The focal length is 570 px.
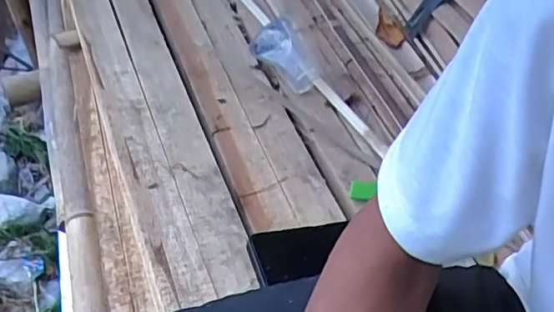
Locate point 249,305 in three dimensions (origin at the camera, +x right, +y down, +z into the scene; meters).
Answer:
(-0.021, 0.113, 0.434)

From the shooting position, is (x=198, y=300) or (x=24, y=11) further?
(x=24, y=11)

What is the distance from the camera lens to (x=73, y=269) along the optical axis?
2.228ft

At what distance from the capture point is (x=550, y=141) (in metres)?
0.26

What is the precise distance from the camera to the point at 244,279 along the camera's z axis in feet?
1.75

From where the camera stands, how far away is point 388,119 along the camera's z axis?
2.431ft

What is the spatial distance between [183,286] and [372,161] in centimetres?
27.7

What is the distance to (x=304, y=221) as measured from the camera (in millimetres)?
601

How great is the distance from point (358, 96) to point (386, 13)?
17.7 centimetres

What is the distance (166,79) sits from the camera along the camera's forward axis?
68.6 centimetres

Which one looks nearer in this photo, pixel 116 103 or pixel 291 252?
pixel 291 252

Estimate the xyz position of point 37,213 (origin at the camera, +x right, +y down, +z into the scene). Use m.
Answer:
(-0.614, 0.148, 1.466)

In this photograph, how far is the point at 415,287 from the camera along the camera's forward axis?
14.32 inches

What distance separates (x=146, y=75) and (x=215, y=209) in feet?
0.72

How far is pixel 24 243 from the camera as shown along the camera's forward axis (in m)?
1.40

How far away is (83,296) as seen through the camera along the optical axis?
0.66 meters

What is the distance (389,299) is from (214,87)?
0.45m

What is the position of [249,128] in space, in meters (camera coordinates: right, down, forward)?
(-0.033, -0.032, 0.682)

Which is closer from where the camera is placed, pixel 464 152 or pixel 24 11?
pixel 464 152

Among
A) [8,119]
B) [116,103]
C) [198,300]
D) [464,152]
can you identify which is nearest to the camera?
[464,152]

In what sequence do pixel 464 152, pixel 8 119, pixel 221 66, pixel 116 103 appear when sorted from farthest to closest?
pixel 8 119, pixel 221 66, pixel 116 103, pixel 464 152

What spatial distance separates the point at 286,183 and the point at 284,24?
24.4 centimetres

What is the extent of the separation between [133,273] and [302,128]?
0.862ft
